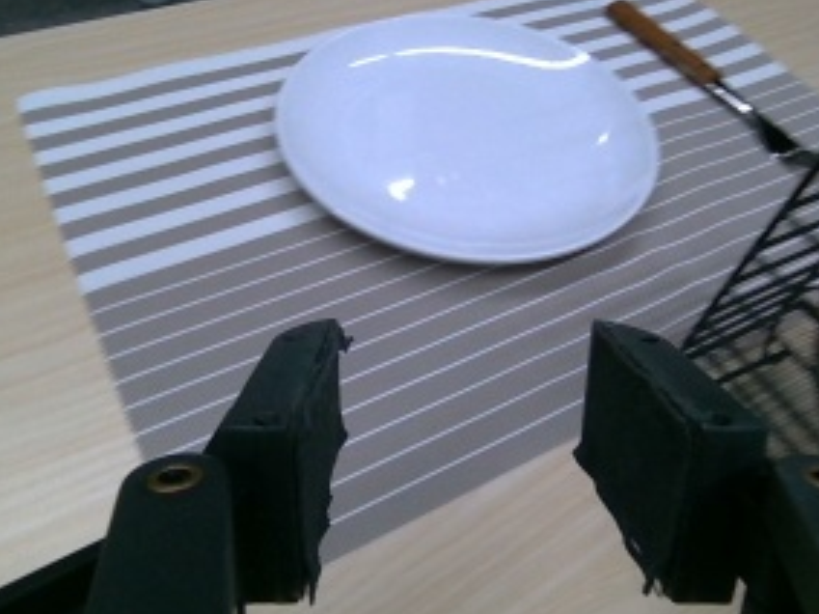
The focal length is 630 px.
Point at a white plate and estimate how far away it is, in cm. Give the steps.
Position in the image: (467, 137)
Endpoints: (279, 105), (655, 174)
Size in pixels = √((655 - 279)² + (174 - 105)²) = 382 px
Real size ≈ 19.7 cm
Distance from the camera = focal length × real size / size in pixels = 630 × 19.7 / 382 = 32.5 cm
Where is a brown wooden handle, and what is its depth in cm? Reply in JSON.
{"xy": [684, 59], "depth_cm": 39.8}
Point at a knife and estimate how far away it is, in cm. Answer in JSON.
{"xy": [774, 131], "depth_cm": 37.2}
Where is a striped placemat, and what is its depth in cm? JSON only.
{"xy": [212, 256], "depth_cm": 28.9}
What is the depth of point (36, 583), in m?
0.065
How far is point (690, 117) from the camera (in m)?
0.378
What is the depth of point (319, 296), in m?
0.280
